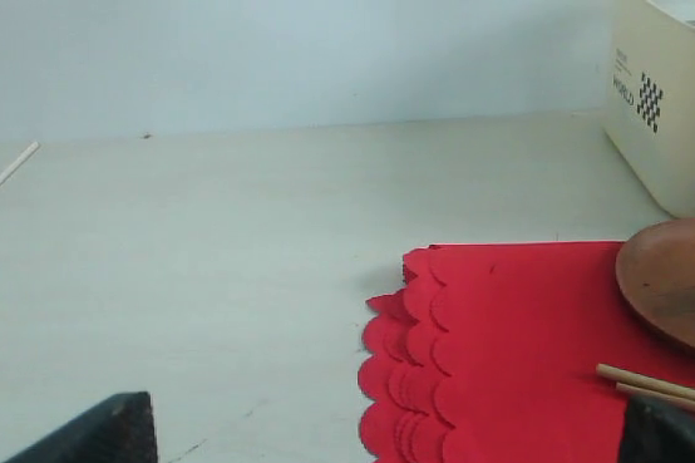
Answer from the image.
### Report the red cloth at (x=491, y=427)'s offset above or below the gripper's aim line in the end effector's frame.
down: 10.2 centimeters

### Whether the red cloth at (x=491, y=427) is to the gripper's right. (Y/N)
Y

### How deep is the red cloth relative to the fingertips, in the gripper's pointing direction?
15.2 centimeters

